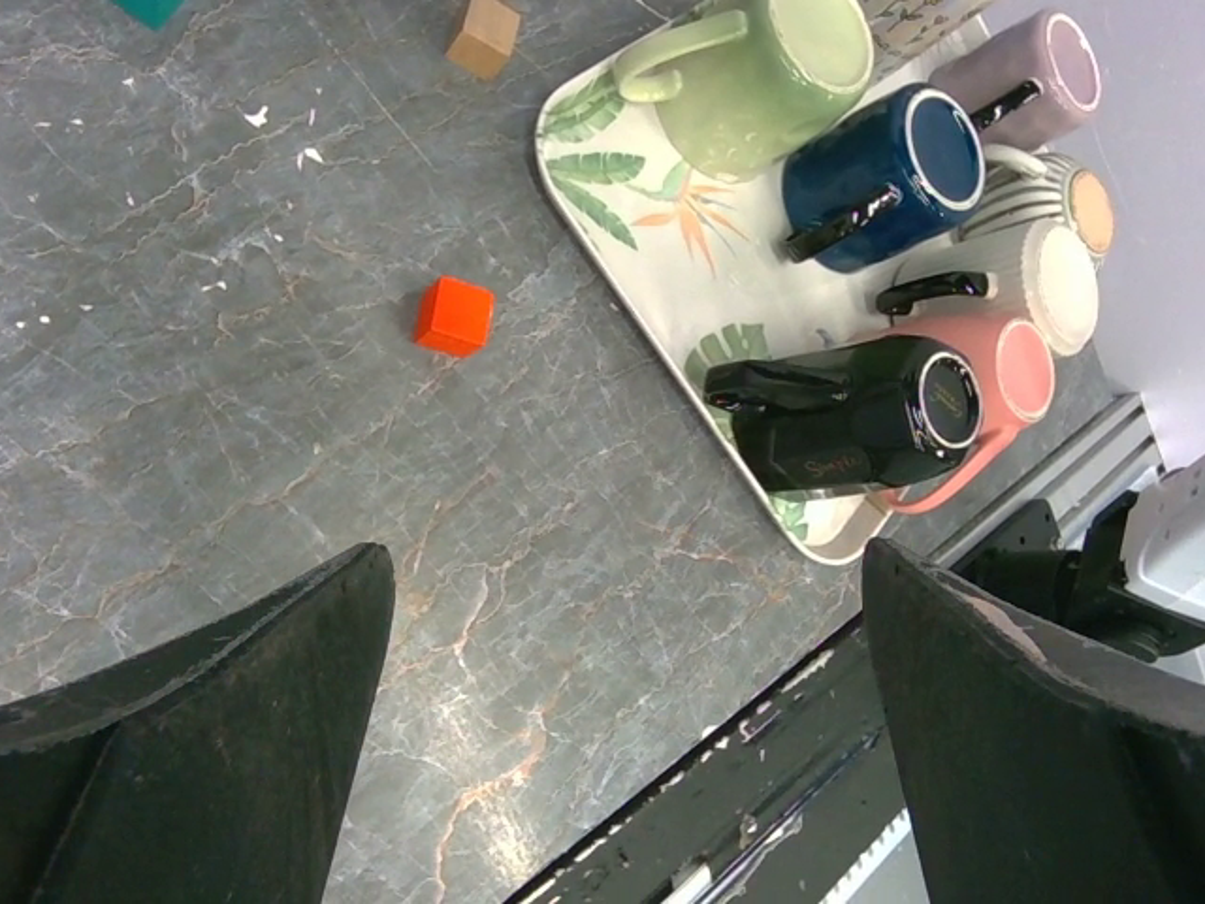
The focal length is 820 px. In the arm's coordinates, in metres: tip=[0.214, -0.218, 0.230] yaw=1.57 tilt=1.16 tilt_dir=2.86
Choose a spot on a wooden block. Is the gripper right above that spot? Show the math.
Wooden block: at (484, 42)
Going straight down, the gripper lands at: (334, 589)
Offset right in the image ≈ 0.044 m
Offset up in the image ≈ 0.251 m
Image right, in the arm's axes = (cos(yaw), sin(yaw)) = (cos(1.57), sin(1.57)) = (0.001, 1.000)
Image up, in the arm's axes = (-sin(yaw), cos(yaw)) = (-1.000, 0.001)
Move = offset right * image right + offset up * image up = 0.044 * (0.001, 1.000) + 0.251 * (-1.000, 0.001) = (-0.251, 0.044) m
New position = tip + move = (0.214, -0.218) + (-0.251, 0.044) = (-0.037, -0.174) m
Length of the move = sqrt((-0.251)^2 + 0.044^2) = 0.255 m
Lined up (within 0.02 m)? 0.255 >= 0.02, so no
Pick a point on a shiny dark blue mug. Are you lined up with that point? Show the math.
Shiny dark blue mug: at (883, 179)
Going straight down, the gripper lands at: (334, 589)
Offset right in the image ≈ 0.256 m
Offset up in the image ≈ 0.221 m
Image right, in the arm's axes = (cos(yaw), sin(yaw)) = (cos(1.57), sin(1.57)) = (0.001, 1.000)
Image up, in the arm's axes = (-sin(yaw), cos(yaw)) = (-1.000, 0.001)
Move = offset right * image right + offset up * image up = 0.256 * (0.001, 1.000) + 0.221 * (-1.000, 0.001) = (-0.221, 0.256) m
New position = tip + move = (0.214, -0.218) + (-0.221, 0.256) = (-0.007, 0.038) m
Length of the move = sqrt((-0.221)^2 + 0.256^2) = 0.338 m
Lined up (within 0.02 m)? 0.338 >= 0.02, so no
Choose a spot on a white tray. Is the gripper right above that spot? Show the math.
White tray: at (678, 230)
Going straight down, the gripper lands at: (334, 589)
Offset right in the image ≈ 0.170 m
Offset up in the image ≈ 0.198 m
Image right, in the arm's axes = (cos(yaw), sin(yaw)) = (cos(1.57), sin(1.57)) = (0.001, 1.000)
Image up, in the arm's axes = (-sin(yaw), cos(yaw)) = (-1.000, 0.001)
Move = offset right * image right + offset up * image up = 0.170 * (0.001, 1.000) + 0.198 * (-1.000, 0.001) = (-0.198, 0.170) m
New position = tip + move = (0.214, -0.218) + (-0.198, 0.170) = (0.016, -0.048) m
Length of the move = sqrt((-0.198)^2 + 0.170^2) = 0.261 m
Lined up (within 0.02 m)? 0.261 >= 0.02, so no
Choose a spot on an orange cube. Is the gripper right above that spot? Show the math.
Orange cube: at (458, 302)
Going straight down, the gripper lands at: (334, 589)
Offset right in the image ≈ 0.038 m
Offset up in the image ≈ 0.122 m
Image right, in the arm's axes = (cos(yaw), sin(yaw)) = (cos(1.57), sin(1.57)) = (0.001, 1.000)
Image up, in the arm's axes = (-sin(yaw), cos(yaw)) = (-1.000, 0.001)
Move = offset right * image right + offset up * image up = 0.038 * (0.001, 1.000) + 0.122 * (-1.000, 0.001) = (-0.122, 0.038) m
New position = tip + move = (0.214, -0.218) + (-0.122, 0.038) = (0.092, -0.180) m
Length of the move = sqrt((-0.122)^2 + 0.038^2) = 0.128 m
Lined up (within 0.02 m)? 0.128 >= 0.02, so no
